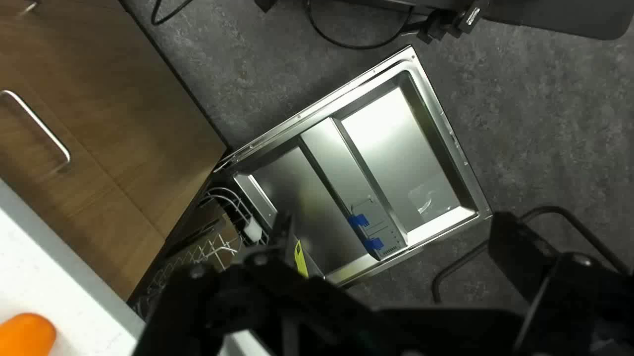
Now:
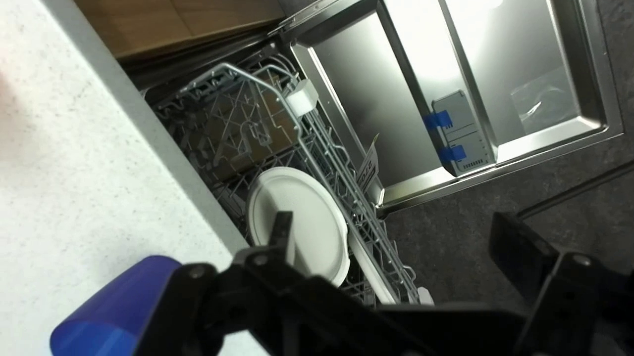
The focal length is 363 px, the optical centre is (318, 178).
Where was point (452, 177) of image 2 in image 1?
[377, 261]
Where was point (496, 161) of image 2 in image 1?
[407, 245]
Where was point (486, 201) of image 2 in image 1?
[411, 267]
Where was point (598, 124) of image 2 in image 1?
[473, 211]
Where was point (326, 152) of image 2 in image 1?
hidden
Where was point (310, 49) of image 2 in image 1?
[250, 176]
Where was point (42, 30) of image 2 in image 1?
[95, 312]
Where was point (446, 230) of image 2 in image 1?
[384, 295]
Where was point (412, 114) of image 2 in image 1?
[338, 218]
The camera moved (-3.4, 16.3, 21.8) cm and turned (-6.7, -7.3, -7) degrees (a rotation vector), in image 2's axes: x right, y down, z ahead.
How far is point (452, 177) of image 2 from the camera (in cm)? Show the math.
Same point in image 1: (377, 261)
Lens distortion: small
Without the rotation = (377, 261) rotated by (6.7, 7.3, 7) degrees = (416, 228)
Parallax in y = 228 − 177 = 51 px
Pixels from centre = 228 − 178 = 50 px
Depth = (focal length × move down − pixels from centre × move ahead) / parallax = (363 × 16.3 − 50 × 21.8) / 51 = (5916.9 − 1090) / 51 = 4826.9 / 51 = 94.6 cm
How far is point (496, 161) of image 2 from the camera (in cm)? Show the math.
Same point in image 1: (407, 245)
Lens distortion: small
Without the rotation = (407, 245) rotated by (6.7, 7.3, 7) degrees = (449, 217)
Parallax in y = 217 − 161 = 56 px
Pixels from centre = 217 − 178 = 39 px
Depth = (focal length × move down − pixels from centre × move ahead) / parallax = (363 × 16.3 − 39 × 21.8) / 56 = (5916.9 − 850.2) / 56 = 5066.7 / 56 = 90.5 cm
